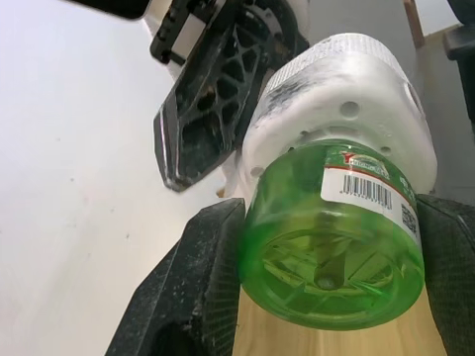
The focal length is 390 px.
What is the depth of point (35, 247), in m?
0.383
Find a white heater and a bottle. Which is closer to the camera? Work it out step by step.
White heater: pixel (348, 109), depth ≈ 10.2 cm
Bottle: pixel (330, 242), depth ≈ 8.1 cm
Depths: 8.1 < 10.2
Answer: bottle
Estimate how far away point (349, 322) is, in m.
0.098
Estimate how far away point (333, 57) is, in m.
0.110
